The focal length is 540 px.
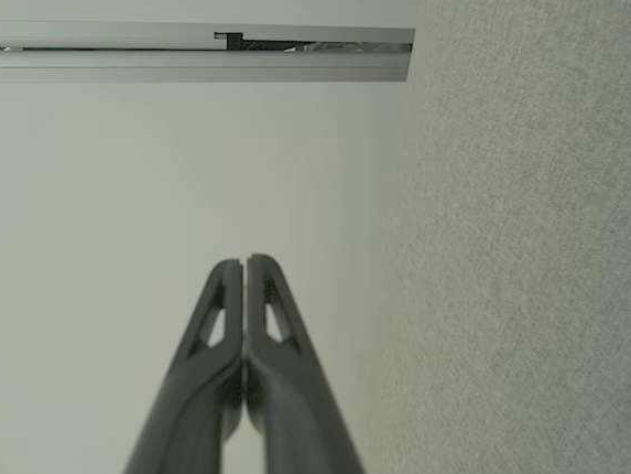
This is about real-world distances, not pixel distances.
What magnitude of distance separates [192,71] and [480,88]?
1.466 feet

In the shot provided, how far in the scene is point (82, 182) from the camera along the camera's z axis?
2.284ft

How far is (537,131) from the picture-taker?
9.69 inches

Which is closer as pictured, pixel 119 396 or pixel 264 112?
pixel 264 112

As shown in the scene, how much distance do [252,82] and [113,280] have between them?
13.83 inches

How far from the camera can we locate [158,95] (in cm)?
66.3

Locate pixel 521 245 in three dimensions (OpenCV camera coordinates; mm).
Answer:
(91, 4, 257)

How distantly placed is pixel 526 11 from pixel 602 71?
0.227ft

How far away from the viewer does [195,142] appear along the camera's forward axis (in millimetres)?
697

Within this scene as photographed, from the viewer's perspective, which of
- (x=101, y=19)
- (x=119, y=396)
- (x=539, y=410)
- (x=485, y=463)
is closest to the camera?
(x=539, y=410)

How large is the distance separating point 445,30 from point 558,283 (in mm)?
204

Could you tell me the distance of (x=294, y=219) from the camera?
769mm

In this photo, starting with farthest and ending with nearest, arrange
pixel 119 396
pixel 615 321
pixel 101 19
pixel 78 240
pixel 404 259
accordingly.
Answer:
1. pixel 119 396
2. pixel 78 240
3. pixel 101 19
4. pixel 404 259
5. pixel 615 321

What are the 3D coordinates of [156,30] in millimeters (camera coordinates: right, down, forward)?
(-190, -249, 629)

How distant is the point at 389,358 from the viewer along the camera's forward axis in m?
0.47

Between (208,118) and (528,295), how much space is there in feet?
1.71

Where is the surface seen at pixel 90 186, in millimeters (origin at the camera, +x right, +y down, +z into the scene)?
(-303, -68, 701)

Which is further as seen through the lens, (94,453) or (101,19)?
(94,453)

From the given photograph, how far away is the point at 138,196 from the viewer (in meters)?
0.72

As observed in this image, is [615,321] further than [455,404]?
No

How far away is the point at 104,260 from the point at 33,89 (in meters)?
0.25

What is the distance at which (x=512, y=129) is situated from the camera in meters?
0.27

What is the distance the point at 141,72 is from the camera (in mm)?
647
